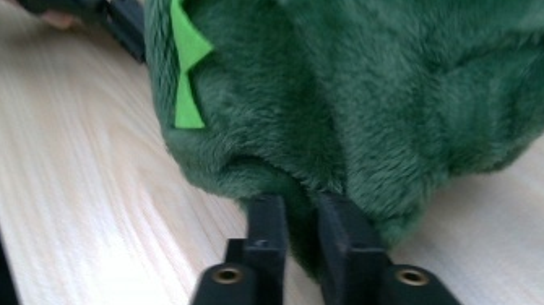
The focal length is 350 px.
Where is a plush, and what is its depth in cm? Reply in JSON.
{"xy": [375, 88], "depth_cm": 9.4}
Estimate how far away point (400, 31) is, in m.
0.095
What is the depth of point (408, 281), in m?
0.067
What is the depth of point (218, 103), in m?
0.091
